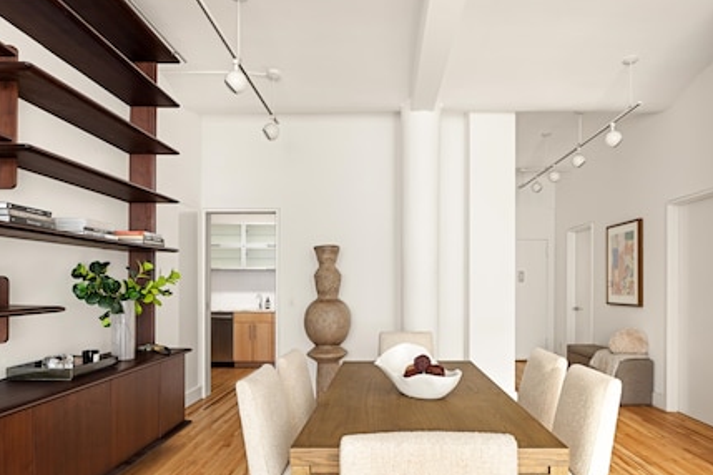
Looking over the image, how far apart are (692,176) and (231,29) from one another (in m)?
3.91

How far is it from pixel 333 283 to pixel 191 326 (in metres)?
1.49

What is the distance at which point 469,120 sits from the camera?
5869 millimetres

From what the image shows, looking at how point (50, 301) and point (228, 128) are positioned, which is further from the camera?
point (228, 128)

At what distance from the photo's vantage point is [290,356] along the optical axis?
3039mm

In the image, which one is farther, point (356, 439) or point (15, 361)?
point (15, 361)

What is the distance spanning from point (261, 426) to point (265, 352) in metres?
6.07

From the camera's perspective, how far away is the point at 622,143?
6.35 metres

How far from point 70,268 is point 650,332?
5119mm

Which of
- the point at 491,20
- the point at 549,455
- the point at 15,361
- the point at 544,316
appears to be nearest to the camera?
the point at 549,455

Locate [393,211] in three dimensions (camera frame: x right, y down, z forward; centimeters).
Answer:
(39, -26, 608)

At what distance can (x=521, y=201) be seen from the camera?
344 inches

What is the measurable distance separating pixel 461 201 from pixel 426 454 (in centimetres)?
460

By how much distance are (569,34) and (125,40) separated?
118 inches

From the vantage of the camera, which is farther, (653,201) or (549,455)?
(653,201)

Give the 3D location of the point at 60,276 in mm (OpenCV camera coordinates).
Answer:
(-1779, 246, 3666)

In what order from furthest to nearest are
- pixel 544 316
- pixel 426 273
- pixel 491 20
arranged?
pixel 544 316
pixel 426 273
pixel 491 20

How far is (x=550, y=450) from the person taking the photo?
175 cm

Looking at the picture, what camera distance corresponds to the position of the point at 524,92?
5.21 metres

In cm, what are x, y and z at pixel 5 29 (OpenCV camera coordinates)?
(-184, -109, 332)

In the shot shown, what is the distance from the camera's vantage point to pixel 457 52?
4.46 m

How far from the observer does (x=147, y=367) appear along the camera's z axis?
3680 millimetres

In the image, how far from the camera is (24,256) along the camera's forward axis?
3.32m
